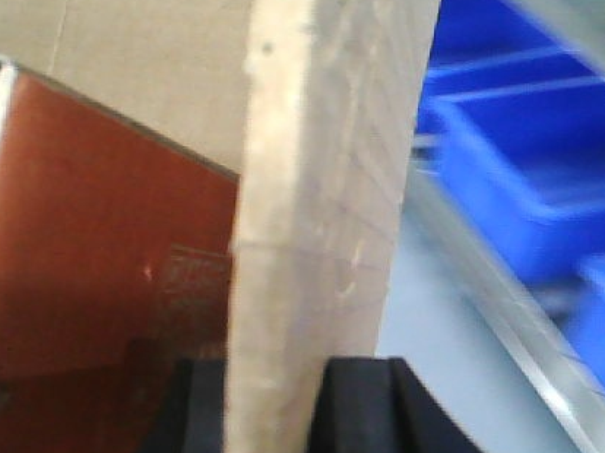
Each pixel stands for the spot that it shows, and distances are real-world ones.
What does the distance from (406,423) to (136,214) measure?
94 millimetres

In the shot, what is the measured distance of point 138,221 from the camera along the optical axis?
16.7 centimetres

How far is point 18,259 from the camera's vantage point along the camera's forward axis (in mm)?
131

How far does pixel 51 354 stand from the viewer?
0.15 metres

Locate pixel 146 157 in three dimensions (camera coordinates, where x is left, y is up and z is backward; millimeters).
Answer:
(36, 16, -165)

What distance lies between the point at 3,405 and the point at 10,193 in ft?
0.13

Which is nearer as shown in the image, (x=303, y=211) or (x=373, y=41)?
(x=303, y=211)

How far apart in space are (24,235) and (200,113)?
0.18 metres

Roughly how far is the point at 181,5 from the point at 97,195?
17.4cm

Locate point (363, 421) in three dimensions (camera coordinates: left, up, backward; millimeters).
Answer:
(-7, -24, -91)

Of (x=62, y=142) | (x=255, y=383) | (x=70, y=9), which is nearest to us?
(x=255, y=383)

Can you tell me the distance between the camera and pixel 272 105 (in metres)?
0.08

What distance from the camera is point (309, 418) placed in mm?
93

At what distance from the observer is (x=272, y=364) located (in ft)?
0.26

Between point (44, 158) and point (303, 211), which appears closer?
point (303, 211)

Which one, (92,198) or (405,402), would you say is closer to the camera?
(405,402)

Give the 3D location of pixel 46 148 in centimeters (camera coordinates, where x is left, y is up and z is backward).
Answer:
(4.8, 1.5, -13.4)

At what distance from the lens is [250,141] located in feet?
0.26

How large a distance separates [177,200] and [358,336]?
0.06 meters

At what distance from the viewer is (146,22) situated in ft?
1.00

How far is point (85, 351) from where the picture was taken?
0.16m

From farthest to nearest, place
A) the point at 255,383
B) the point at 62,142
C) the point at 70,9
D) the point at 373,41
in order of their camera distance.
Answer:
the point at 70,9 → the point at 62,142 → the point at 373,41 → the point at 255,383
